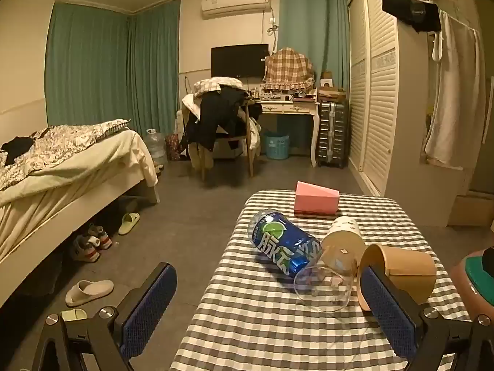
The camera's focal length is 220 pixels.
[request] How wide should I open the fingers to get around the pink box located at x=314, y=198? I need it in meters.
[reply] It measures about 0.063 meters.
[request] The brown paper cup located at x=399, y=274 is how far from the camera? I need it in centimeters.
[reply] It's about 20.8 centimeters away.
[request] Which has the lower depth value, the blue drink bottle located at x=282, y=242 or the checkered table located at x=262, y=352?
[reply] the checkered table
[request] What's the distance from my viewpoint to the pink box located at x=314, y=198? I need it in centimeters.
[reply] Its depth is about 45.5 centimeters.
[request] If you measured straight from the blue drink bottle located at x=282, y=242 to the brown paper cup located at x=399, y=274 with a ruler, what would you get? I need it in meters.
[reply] About 0.157 meters.
